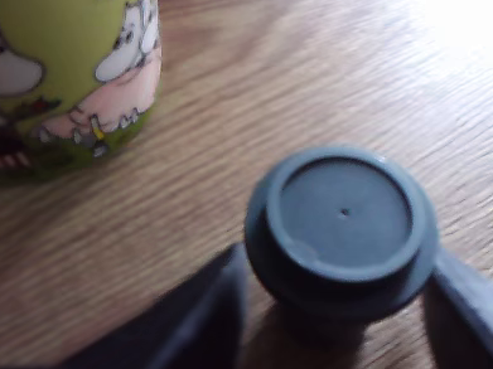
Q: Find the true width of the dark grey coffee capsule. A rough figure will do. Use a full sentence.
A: The width of the dark grey coffee capsule is 34 millimetres.
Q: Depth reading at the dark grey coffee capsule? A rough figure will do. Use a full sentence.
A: The camera sees the dark grey coffee capsule at a depth of 101 millimetres.
